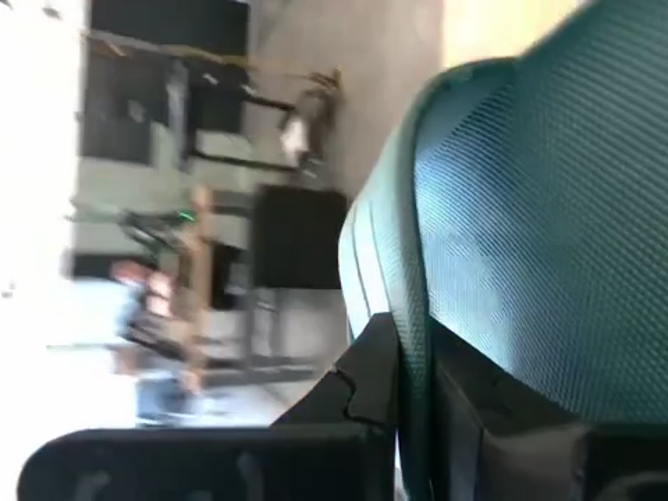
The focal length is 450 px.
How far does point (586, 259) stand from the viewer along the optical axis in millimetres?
131

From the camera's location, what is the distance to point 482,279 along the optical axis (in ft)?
0.495

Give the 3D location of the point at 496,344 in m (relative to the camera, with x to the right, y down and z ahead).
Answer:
(0.055, 0.032, 0.149)

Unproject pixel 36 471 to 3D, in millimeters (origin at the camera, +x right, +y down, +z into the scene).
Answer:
(-23, 17, 36)

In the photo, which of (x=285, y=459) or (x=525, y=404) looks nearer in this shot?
(x=285, y=459)

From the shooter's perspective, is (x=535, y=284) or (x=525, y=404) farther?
(x=535, y=284)

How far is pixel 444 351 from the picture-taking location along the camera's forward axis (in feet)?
0.267

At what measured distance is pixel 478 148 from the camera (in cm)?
14.2

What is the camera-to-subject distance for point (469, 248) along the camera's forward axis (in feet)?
0.496

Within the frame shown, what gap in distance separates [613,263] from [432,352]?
7.9 centimetres

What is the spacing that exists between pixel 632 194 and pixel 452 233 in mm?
54

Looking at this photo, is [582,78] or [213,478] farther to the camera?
[582,78]

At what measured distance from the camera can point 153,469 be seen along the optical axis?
0.116 ft

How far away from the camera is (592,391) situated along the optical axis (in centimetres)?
13.2

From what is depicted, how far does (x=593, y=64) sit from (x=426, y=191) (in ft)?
0.199

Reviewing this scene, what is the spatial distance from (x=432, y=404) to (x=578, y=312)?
0.263 ft

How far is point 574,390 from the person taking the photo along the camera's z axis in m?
0.135

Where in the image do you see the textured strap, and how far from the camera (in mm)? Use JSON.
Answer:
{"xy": [409, 327], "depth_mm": 89}
